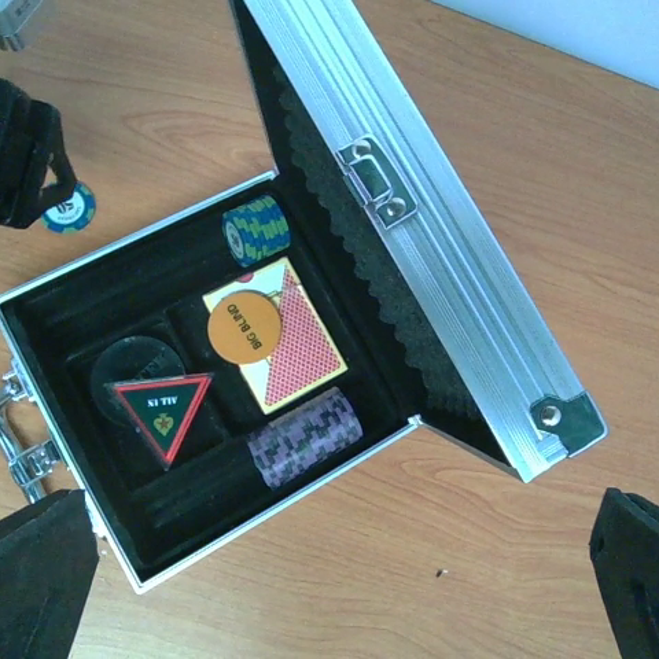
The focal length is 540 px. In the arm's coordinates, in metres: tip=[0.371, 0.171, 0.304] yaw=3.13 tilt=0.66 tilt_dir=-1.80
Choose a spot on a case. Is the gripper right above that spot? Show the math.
Case: at (449, 349)
Going straight down, the gripper lands at: (278, 458)
Offset right in the image ≈ 0.042 m
Offset up in the image ≈ 0.041 m
Image right, in the arm's axes = (cos(yaw), sin(yaw)) = (cos(3.13), sin(3.13)) = (-1.000, 0.012)
Image up, in the arm's axes = (-sin(yaw), cos(yaw)) = (-0.012, -1.000)
Move = offset right * image right + offset up * image up = 0.042 * (-1.000, 0.012) + 0.041 * (-0.012, -1.000) = (-0.042, -0.040) m
Target = tip + move = (0.371, 0.171) + (-0.042, -0.040) = (0.329, 0.131) m
Length of the move = sqrt((-0.042)^2 + (-0.040)^2) = 0.058 m
Lined up (within 0.02 m)? 0.058 >= 0.02, so no
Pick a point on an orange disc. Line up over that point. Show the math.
Orange disc: at (245, 326)
Going straight down, the gripper lands at: (278, 458)
Offset right in the image ≈ -0.024 m
Offset up in the image ≈ 0.086 m
Image right, in the arm's axes = (cos(yaw), sin(yaw)) = (cos(3.13), sin(3.13)) = (-1.000, 0.012)
Image up, in the arm's axes = (-sin(yaw), cos(yaw)) = (-0.012, -1.000)
Move = offset right * image right + offset up * image up = -0.024 * (-1.000, 0.012) + 0.086 * (-0.012, -1.000) = (0.023, -0.086) m
Target = tip + move = (0.371, 0.171) + (0.023, -0.086) = (0.394, 0.085) m
Length of the move = sqrt(0.023^2 + (-0.086)^2) = 0.089 m
Lined up to begin with (within 0.02 m)? 0.089 >= 0.02, so no
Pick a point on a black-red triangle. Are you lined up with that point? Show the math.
Black-red triangle: at (162, 405)
Going straight down, the gripper lands at: (278, 458)
Offset right in the image ≈ -0.075 m
Offset up in the image ≈ 0.033 m
Image right, in the arm's axes = (cos(yaw), sin(yaw)) = (cos(3.13), sin(3.13)) = (-1.000, 0.012)
Image up, in the arm's axes = (-sin(yaw), cos(yaw)) = (-0.012, -1.000)
Move = offset right * image right + offset up * image up = -0.075 * (-1.000, 0.012) + 0.033 * (-0.012, -1.000) = (0.075, -0.034) m
Target = tip + move = (0.371, 0.171) + (0.075, -0.034) = (0.446, 0.137) m
Length of the move = sqrt(0.075^2 + (-0.034)^2) = 0.082 m
Lined up (within 0.02 m)? 0.082 >= 0.02, so no
